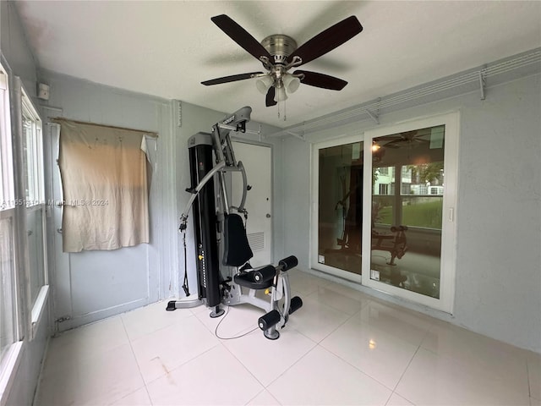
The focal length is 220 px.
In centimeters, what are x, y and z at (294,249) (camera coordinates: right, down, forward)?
(43, 82, 382)

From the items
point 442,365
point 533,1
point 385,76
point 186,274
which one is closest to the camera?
point 533,1

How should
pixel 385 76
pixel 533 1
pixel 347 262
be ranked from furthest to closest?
pixel 347 262, pixel 385 76, pixel 533 1

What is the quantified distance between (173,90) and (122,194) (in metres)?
1.28

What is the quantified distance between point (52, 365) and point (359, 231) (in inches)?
133

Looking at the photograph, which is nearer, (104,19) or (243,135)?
(104,19)

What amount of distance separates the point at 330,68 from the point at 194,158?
1.69m

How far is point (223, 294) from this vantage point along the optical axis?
8.24ft

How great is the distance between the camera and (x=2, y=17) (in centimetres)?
115

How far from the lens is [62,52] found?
1.73 metres

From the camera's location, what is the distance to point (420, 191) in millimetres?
2443

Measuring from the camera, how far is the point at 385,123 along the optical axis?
2.63 meters

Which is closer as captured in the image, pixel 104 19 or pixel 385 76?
pixel 104 19

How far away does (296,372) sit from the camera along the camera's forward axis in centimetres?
161

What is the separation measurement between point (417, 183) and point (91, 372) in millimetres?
3483

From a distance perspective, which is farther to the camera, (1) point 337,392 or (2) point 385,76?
(2) point 385,76

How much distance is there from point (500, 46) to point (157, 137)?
3328mm

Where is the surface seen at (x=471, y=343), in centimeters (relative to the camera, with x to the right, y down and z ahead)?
(180, 126, 192)

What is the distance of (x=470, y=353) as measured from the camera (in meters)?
1.80

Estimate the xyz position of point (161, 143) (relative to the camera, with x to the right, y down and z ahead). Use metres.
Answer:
(-1.33, -0.73, 2.63)

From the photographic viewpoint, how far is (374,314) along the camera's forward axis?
240cm

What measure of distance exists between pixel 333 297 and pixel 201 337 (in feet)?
5.44

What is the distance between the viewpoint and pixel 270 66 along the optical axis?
4.94 ft
